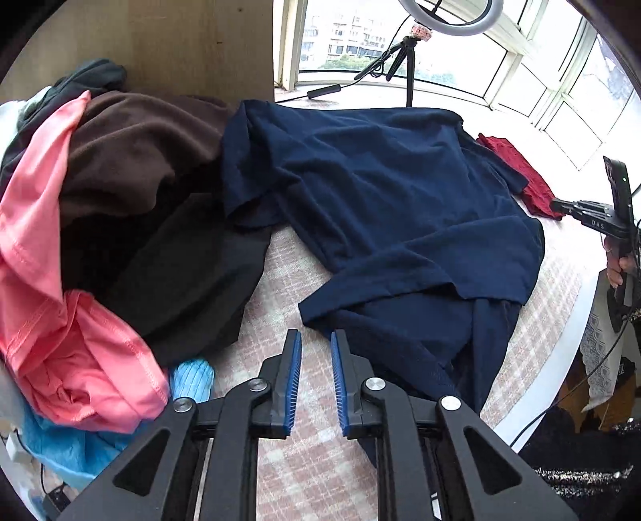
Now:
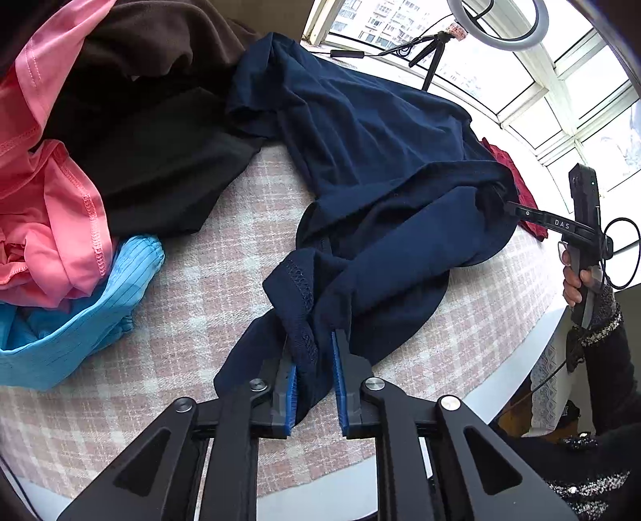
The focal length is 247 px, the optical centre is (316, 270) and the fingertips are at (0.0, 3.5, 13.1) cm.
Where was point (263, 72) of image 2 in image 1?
[247, 153]
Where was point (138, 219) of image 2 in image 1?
[180, 347]
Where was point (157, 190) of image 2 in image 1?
[187, 316]
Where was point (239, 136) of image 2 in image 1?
[246, 232]
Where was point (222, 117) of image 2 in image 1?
[223, 218]
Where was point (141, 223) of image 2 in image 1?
[184, 350]
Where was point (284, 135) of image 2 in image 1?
[288, 218]
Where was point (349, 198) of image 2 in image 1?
[368, 274]
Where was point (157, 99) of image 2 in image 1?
[155, 222]
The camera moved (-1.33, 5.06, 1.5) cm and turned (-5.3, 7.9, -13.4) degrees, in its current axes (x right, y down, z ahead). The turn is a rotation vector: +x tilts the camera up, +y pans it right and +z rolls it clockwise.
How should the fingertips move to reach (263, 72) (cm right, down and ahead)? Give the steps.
Same point in image 1: (247, 153)
Lens distortion: too large to triangulate
Estimated depth: about 19.5 cm
Right of the camera: about -5.7 cm
Down from the camera: about -21.0 cm
Offset = (right, down, depth) - fingertips = (-5.7, -21.0, 19.5) - (0.0, 3.5, 13.1) = (-5.7, -24.5, 6.4) cm
If I closed now, would that point be between the fingertips? no
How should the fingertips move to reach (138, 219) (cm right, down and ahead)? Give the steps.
Same point in image 1: (180, 347)
Lens distortion: too large to triangulate
Estimated depth: about 12.7 cm
Right of the camera: about -11.6 cm
Down from the camera: about -3.3 cm
Offset = (right, down, depth) - fingertips = (-11.6, -3.3, 12.7) - (0.0, 3.5, 13.1) = (-11.6, -6.8, -0.4) cm
If I closed now, would that point be between the fingertips? no
